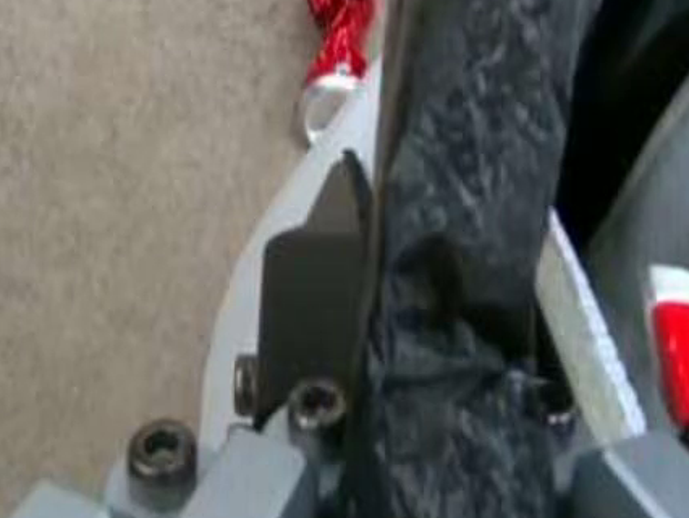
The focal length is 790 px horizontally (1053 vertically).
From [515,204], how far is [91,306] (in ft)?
1.33

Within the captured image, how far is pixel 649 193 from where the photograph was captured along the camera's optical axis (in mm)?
212

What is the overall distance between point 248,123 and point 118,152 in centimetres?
9.0

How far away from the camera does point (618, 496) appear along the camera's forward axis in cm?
8.8

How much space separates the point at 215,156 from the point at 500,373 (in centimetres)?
44.7

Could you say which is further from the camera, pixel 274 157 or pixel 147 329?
pixel 274 157

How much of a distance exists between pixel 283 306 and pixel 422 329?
35 millimetres

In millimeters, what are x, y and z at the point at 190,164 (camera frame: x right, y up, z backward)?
(-101, 47, -510)

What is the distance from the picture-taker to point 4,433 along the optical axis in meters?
0.42

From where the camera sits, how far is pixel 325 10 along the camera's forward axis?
0.55m

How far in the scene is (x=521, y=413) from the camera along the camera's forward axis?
8.8cm

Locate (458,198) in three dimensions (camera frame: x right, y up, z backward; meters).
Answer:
(0.012, 0.005, -0.087)

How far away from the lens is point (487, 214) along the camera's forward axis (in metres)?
0.09

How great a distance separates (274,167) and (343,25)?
9.0cm

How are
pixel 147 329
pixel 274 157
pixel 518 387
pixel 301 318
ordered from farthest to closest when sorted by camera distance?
pixel 274 157 > pixel 147 329 > pixel 301 318 > pixel 518 387

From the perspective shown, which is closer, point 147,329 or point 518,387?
point 518,387

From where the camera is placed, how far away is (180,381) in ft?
1.52

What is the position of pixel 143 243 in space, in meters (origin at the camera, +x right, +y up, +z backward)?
(-0.124, 0.007, -0.482)

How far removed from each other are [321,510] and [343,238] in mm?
37

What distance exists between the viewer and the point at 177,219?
1.623 feet

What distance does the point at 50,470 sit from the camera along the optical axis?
422mm

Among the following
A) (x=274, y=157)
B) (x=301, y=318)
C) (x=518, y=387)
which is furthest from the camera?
(x=274, y=157)
